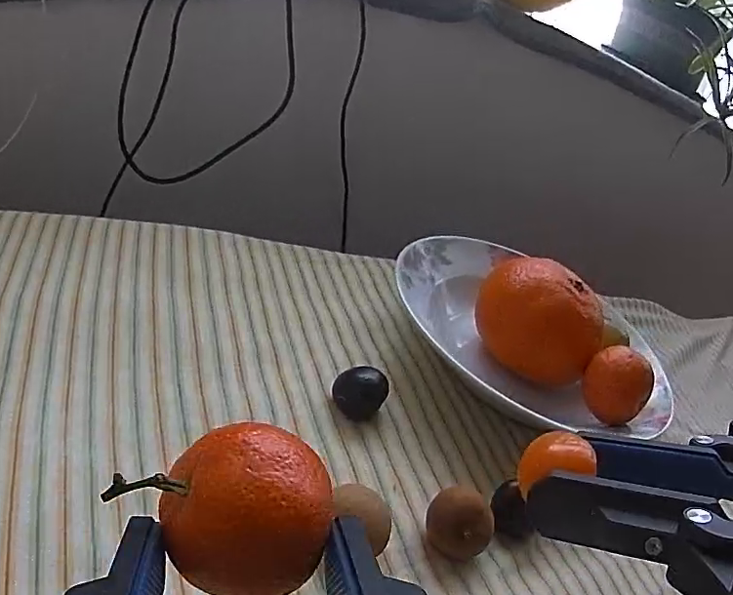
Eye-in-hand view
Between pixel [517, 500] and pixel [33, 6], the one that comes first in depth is pixel [517, 500].
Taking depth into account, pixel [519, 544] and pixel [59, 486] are 0.18 m apart.
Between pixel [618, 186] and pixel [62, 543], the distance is 0.63 m.
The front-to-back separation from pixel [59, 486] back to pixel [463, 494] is 0.04 m.
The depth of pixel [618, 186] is 0.62 m.
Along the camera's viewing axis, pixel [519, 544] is 0.23 m out.
